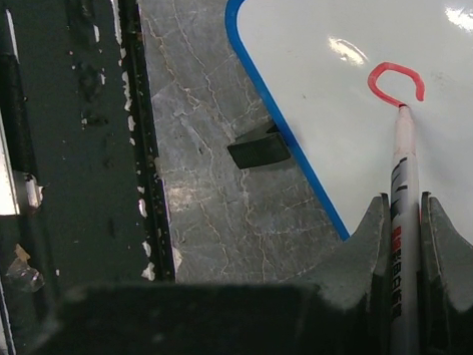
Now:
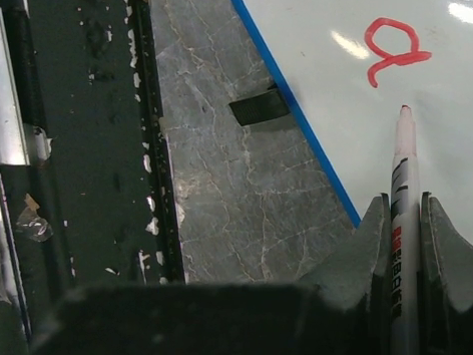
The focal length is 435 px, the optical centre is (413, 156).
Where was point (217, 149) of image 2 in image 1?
[215, 191]
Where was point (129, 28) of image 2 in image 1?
[123, 70]
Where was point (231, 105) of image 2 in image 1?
[229, 148]
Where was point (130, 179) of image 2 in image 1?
[125, 224]
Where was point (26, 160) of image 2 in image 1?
[16, 210]
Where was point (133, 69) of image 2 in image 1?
[128, 112]
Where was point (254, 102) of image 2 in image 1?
[253, 146]
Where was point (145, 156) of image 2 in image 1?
[141, 201]
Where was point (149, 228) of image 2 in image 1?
[145, 273]
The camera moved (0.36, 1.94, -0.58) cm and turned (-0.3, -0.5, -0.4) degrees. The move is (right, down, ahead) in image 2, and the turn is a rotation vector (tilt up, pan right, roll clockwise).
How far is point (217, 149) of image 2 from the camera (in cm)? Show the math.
Match in image 1: (215, 191)
Lens distortion: small
Without the rotation = (215, 191) rotated by (0.3, 0.5, 0.4) degrees = (219, 187)
Disparity in y = 187 − 149 = 38 px
Pixels from centre = 187 − 156 = 31 px
Depth = (focal length × move down − pixels from centre × move ahead) / disparity = (435 × 1.94 − 31 × (-0.58)) / 38 = (843.9 − (-17.98)) / 38 = 861.88 / 38 = 22.7 cm
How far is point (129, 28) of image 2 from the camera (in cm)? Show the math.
Match in image 1: (123, 70)
Lens distortion: small
Without the rotation = (123, 70) rotated by (0.3, 0.5, 0.4) degrees = (129, 66)
Disparity in y = 66 − 28 = 38 px
Pixels from centre = 66 − 156 = -90 px
Depth = (focal length × move down − pixels from centre × move ahead) / disparity = (435 × 1.94 − (-90) × (-0.58)) / 38 = (843.9 − 52.2) / 38 = 791.7 / 38 = 20.8 cm
